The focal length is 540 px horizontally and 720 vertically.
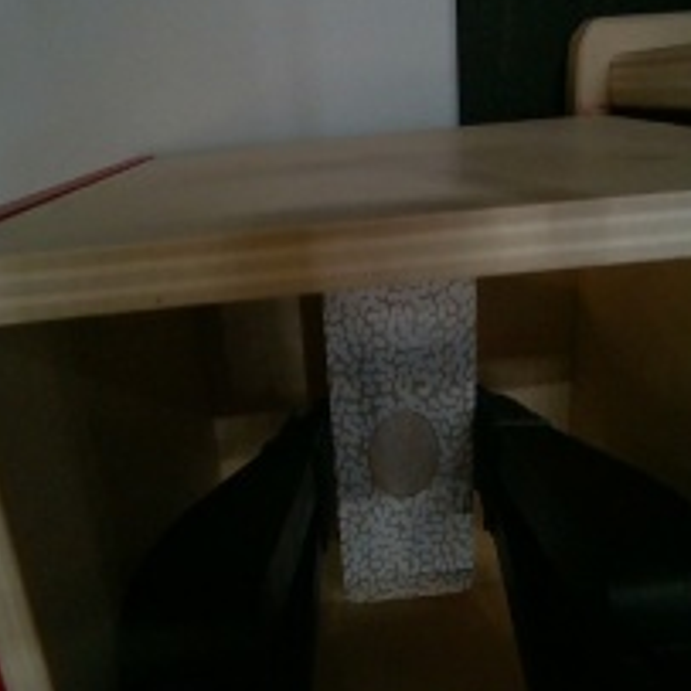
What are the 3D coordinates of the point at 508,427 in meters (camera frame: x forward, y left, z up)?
(0.112, -0.035, -0.013)

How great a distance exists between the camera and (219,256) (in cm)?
5.8

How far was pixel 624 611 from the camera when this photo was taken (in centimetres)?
6.9

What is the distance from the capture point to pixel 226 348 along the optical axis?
148 millimetres

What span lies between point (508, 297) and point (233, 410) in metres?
0.08

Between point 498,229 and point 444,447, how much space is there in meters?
0.07

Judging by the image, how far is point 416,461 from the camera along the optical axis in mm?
123

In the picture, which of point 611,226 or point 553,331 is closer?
point 611,226

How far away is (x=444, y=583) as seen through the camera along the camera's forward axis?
0.422 ft

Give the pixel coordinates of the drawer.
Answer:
(403, 651)

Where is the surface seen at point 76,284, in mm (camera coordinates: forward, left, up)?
(58, 29, 5)

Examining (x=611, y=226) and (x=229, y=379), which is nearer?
(x=611, y=226)

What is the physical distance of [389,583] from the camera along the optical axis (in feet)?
0.42

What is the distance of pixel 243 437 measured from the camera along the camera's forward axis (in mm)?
153

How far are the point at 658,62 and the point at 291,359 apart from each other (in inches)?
4.00

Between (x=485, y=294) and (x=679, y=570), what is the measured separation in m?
0.08

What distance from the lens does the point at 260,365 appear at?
14.9cm
